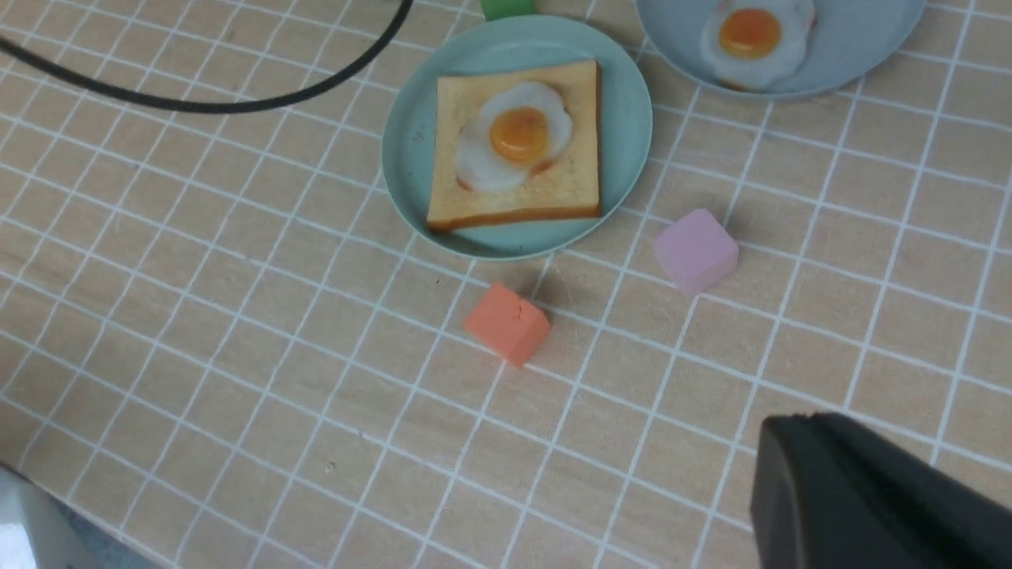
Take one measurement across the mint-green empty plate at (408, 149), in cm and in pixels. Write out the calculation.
Actual size ≈ 19.1 cm
Opposite edges: (382, 162), (653, 113)
Size in the image = √((653 − 382)² + (162 − 113)²) = 275 px
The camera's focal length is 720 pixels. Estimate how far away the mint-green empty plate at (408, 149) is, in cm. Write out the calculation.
Distance = focal length × actual size / size in the image = 720 × 19.1 / 275 = 50.0 cm
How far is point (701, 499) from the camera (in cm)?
40.7
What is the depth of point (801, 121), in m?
0.48
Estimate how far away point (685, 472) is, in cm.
41.4
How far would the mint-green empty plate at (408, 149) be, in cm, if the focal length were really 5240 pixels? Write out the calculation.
Distance = focal length × actual size / size in the image = 5240 × 19.1 / 275 = 363.9 cm
